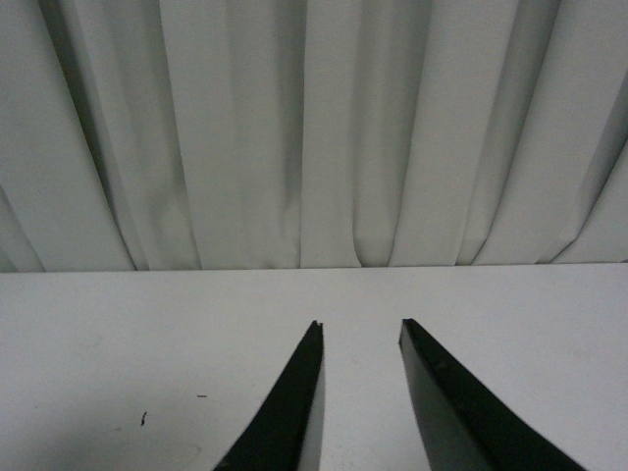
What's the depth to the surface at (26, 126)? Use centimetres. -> The surface at (26, 126) sits about 44.1 centimetres away.
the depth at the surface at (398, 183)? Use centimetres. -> 48.9 centimetres or so.
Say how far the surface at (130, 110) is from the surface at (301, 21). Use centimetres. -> Approximately 21.2 centimetres.
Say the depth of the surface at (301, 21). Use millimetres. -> The depth is 388 millimetres.
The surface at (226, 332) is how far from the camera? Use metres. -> 0.468 metres.
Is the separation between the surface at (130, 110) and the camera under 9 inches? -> No
